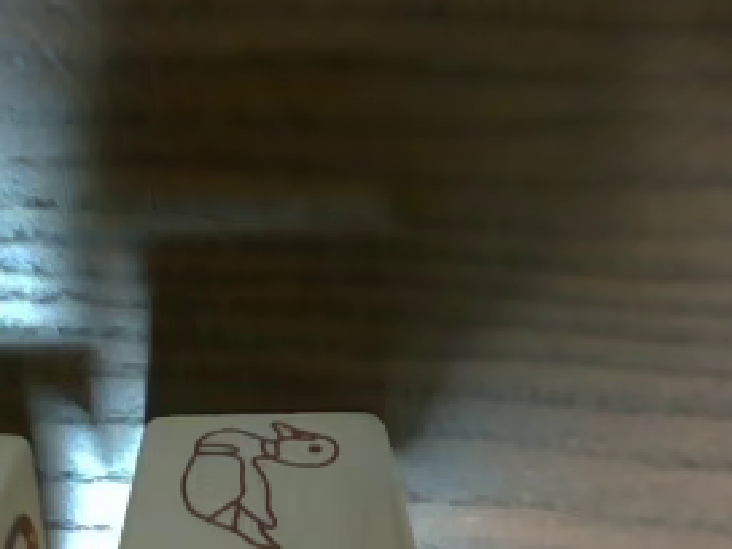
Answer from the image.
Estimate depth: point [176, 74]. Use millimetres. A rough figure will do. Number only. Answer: 92
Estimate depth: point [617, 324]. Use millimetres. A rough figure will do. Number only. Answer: 110
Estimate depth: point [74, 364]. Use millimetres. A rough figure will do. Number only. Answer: 102
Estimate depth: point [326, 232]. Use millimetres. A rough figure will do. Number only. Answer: 100
